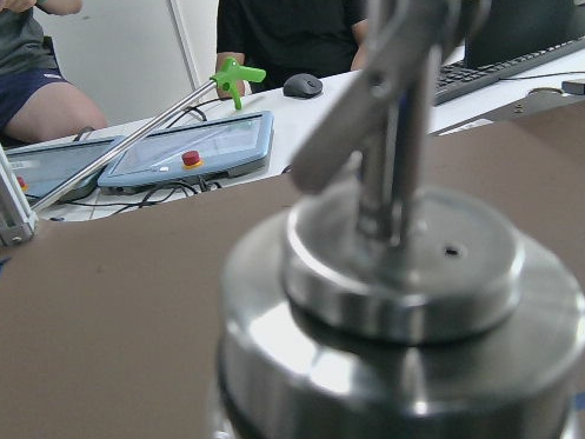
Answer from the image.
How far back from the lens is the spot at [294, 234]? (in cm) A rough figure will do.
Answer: around 14 cm
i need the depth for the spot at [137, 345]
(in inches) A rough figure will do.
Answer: around 17 in
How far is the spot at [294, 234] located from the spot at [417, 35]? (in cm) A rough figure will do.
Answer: around 6 cm
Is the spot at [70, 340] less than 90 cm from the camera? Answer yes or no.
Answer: yes
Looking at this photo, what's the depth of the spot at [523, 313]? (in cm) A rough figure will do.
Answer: around 14 cm
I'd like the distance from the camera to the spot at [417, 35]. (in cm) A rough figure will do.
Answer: around 12 cm
